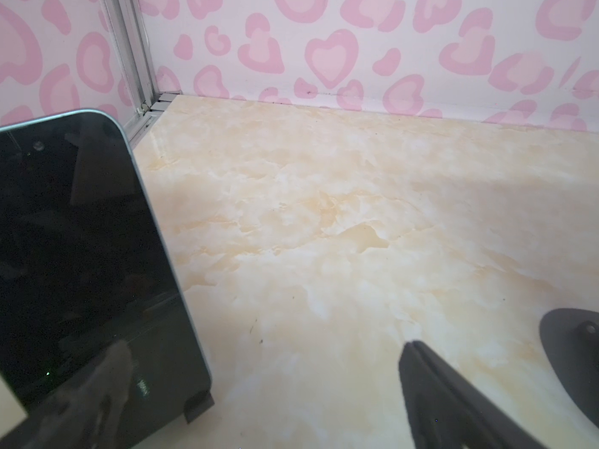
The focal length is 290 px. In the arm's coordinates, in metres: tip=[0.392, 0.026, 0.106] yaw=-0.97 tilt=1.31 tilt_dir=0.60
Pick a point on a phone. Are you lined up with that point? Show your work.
Phone: pixel (18, 208)
Where the gripper would land, going straight down: (259, 433)
Error right in the image ≈ -0.086 m
Error up in the image ≈ 0.036 m
Image right, in the arm's axes = (cos(yaw), sin(yaw)) = (cos(-0.97), sin(-0.97)) = (0.565, -0.825)
Image up, in the arm's axes = (-sin(yaw), cos(yaw)) = (0.825, 0.565)
Move = error right × image right + error up × image up = -0.086 × (0.565, -0.825) + 0.036 × (0.825, 0.565) = (-0.019, 0.091) m
Goal = tip + move = (0.392, 0.026) + (-0.019, 0.091) = (0.373, 0.117) m
Length of the move = √((-0.019)² + 0.091²) = 0.093 m
Lined up (within 0.02 m)? 0.093 ≥ 0.02, so no
